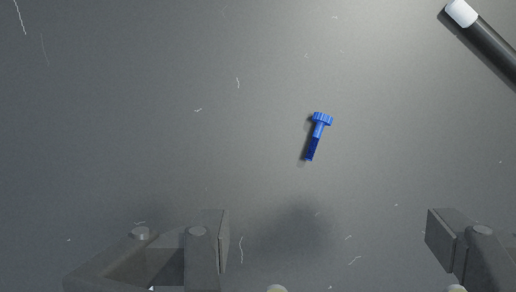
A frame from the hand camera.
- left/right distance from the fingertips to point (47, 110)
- 11.6 centimetres left
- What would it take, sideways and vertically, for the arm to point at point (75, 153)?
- 10.4 centimetres left / 0.4 centimetres up
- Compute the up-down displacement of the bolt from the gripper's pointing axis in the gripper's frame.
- 1.0 centimetres up
